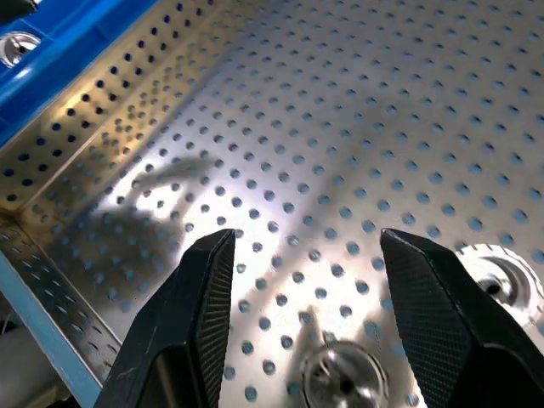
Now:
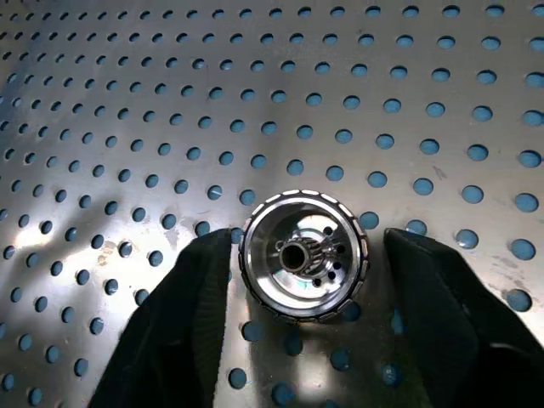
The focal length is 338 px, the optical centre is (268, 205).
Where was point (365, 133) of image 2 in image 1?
[529, 210]
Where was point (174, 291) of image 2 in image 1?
on the gripper
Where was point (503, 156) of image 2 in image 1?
out of view
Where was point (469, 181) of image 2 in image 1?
out of view
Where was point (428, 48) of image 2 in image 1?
out of view
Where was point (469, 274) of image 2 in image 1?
on the gripper
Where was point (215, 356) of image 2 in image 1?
on the gripper
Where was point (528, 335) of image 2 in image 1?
on the gripper
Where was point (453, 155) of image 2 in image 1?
out of view
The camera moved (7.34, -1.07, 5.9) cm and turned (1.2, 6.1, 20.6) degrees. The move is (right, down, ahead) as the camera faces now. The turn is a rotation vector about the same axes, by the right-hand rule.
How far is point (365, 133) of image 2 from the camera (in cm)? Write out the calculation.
Match in image 1: (529, 210)
Lens distortion: small
Without the rotation = (529, 210) rotated by (-1.2, -6.1, -20.6) degrees = (464, 137)
Parallax in x = 464 - 365 = 99 px
Pixels from centre = 464 - 268 = 196 px
Depth = (focal length * move right - pixels from centre * move ahead) / parallax = (338 * 7.34 - 196 * 5.9) / 99 = (2480.92 - 1156.4) / 99 = 1324.52 / 99 = 13.4 cm
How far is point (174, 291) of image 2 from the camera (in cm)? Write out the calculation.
Match in image 1: it moves with the camera, so can't triangulate
Depth ~ 7.2 cm
